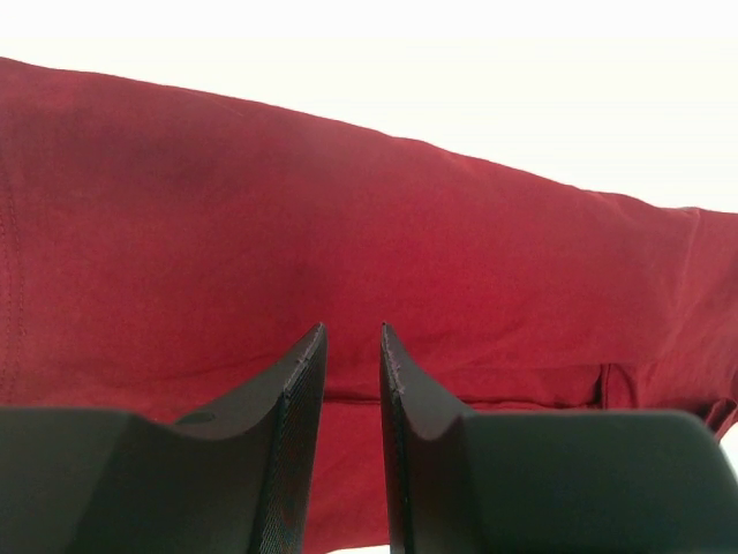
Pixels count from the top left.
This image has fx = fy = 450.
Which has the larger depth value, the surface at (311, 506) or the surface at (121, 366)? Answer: That's the surface at (311, 506).
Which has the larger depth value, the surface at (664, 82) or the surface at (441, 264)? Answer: That's the surface at (664, 82).
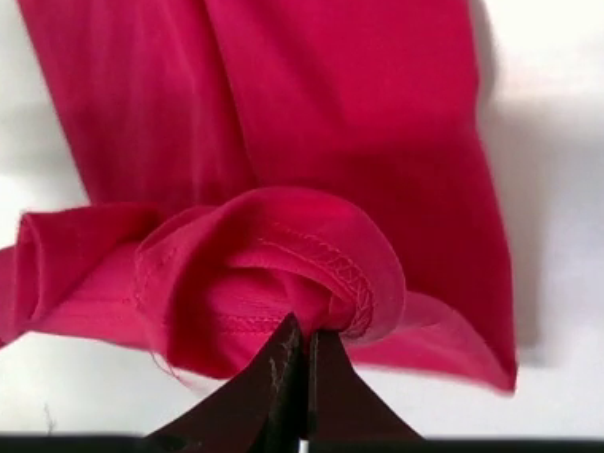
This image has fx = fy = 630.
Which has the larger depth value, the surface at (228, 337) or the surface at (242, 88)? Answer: That's the surface at (242, 88).
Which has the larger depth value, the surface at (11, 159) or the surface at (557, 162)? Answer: That's the surface at (11, 159).
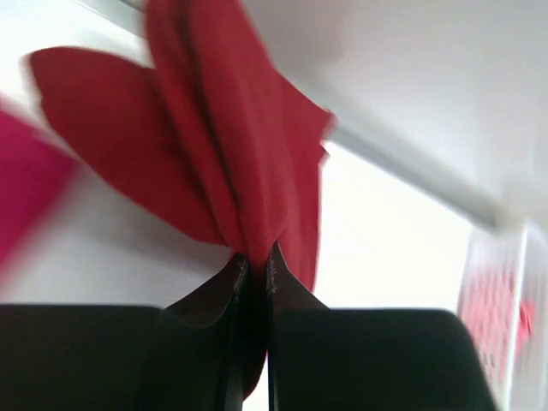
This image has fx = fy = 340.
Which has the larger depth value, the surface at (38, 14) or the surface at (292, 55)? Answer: That's the surface at (292, 55).
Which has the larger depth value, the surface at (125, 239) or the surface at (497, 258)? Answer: That's the surface at (497, 258).
